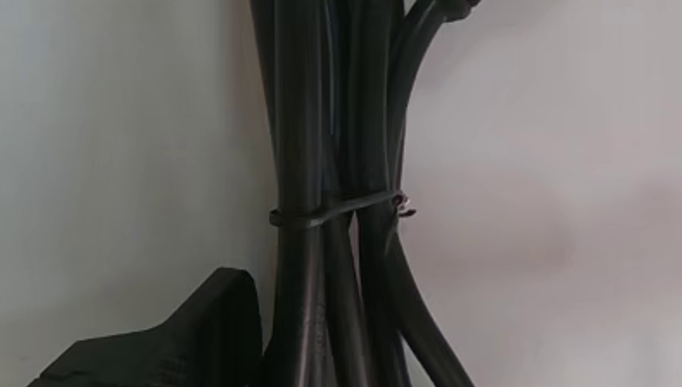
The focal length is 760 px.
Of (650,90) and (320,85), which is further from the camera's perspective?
(650,90)

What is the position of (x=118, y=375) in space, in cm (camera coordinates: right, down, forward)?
(-3.0, 2.5, 10.9)

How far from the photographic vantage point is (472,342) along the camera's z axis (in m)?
0.171

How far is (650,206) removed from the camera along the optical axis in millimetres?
181

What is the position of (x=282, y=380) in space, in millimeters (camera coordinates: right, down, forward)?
(-10, 32, 130)

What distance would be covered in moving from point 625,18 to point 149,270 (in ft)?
0.413

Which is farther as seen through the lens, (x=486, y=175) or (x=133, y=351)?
(x=486, y=175)

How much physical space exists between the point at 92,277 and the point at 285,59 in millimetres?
64

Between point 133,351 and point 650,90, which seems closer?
point 133,351

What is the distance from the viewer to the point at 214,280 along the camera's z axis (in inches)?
5.33

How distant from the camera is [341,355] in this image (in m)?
0.136

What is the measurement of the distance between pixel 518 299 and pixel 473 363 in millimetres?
18

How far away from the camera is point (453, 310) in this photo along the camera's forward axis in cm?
17.0

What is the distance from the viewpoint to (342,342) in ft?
0.445

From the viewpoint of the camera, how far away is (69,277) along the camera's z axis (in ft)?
0.528

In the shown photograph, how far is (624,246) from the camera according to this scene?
18.0 cm

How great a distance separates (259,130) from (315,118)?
37mm

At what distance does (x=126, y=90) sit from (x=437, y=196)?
6.9cm

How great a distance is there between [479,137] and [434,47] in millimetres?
23

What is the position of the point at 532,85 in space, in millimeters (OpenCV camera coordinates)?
(45, -26, 175)

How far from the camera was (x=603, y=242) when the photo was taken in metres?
0.179
